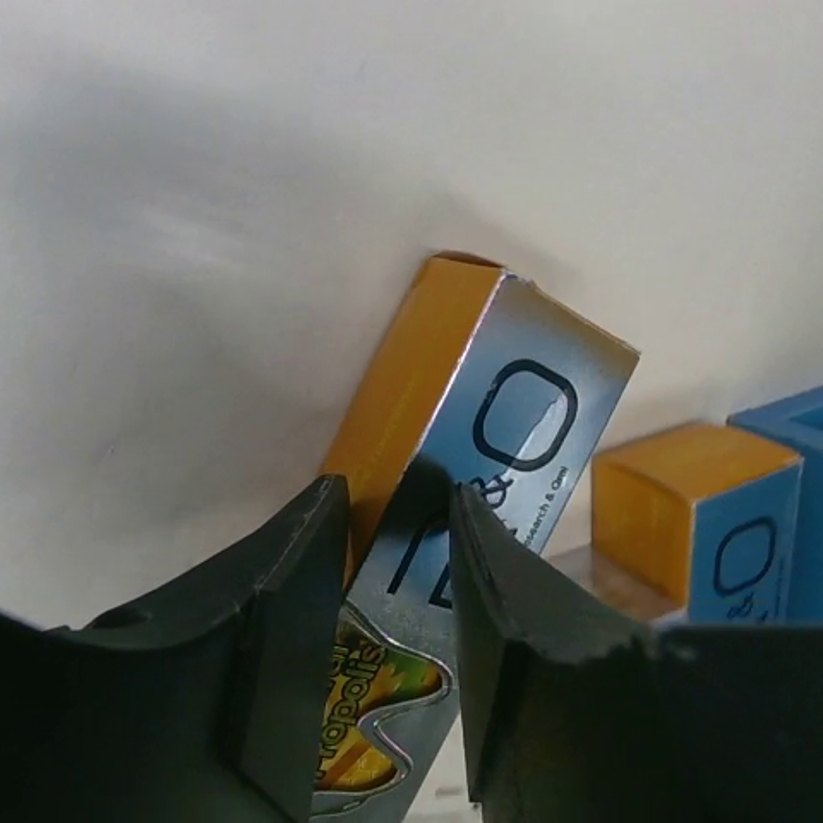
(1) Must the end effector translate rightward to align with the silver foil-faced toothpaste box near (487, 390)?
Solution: Yes
